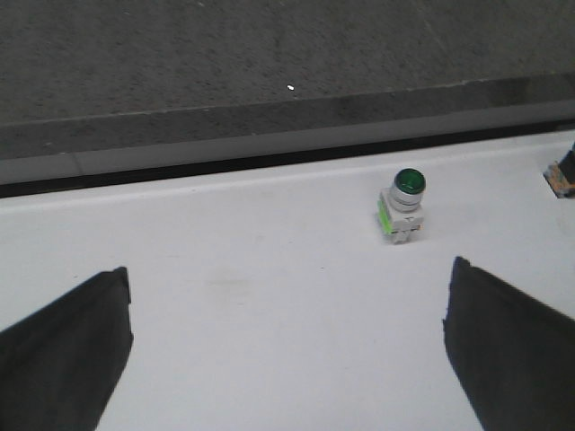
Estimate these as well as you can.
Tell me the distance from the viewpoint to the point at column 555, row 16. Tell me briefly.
Seen from the camera, the point at column 555, row 16 lies at a depth of 49.3cm.
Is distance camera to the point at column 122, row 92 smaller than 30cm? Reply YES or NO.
NO
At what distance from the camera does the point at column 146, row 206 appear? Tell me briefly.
The distance between the lens and the point at column 146, row 206 is 43.0cm.
